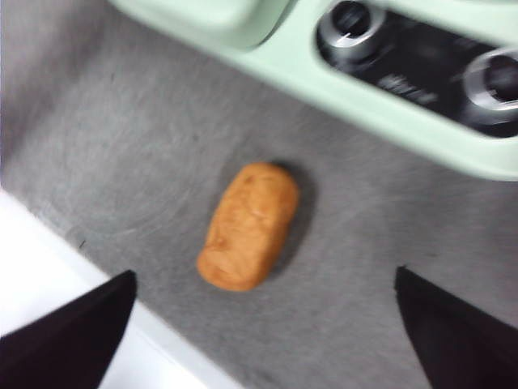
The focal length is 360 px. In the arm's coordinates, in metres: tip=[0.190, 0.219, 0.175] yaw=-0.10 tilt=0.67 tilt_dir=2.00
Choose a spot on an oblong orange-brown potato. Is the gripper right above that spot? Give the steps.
Oblong orange-brown potato: pixel (254, 212)
Where the gripper would land: (341, 274)
Gap right in the image ≈ -0.046 m
Gap up in the image ≈ 0.039 m
Image right, in the arm's axes = (cos(yaw), sin(yaw)) = (cos(-0.10), sin(-0.10)) = (0.995, -0.100)
Image up, in the arm's axes = (-sin(yaw), cos(yaw)) = (0.100, 0.995)
Move = gap right × image right + gap up × image up = -0.046 × (0.995, -0.100) + 0.039 × (0.100, 0.995) = (-0.042, 0.043) m
Goal = tip + move = (0.190, 0.219) + (-0.042, 0.043) = (0.148, 0.262) m
Distance to move = √((-0.042)² + 0.043²) = 0.060 m
Lined up (within 0.02 m)? 0.060 ≥ 0.02, so no
